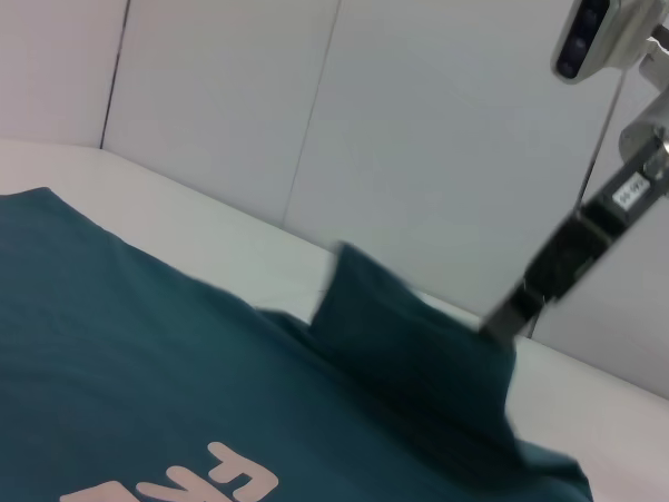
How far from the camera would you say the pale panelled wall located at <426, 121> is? Around 86.8 cm.
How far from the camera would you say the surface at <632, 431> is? Around 60.9 cm.
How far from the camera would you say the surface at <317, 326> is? Around 56.1 cm.
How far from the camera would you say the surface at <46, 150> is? Around 102.1 cm.
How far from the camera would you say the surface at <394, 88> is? Around 89.0 cm.
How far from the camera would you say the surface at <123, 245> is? Around 68.2 cm.
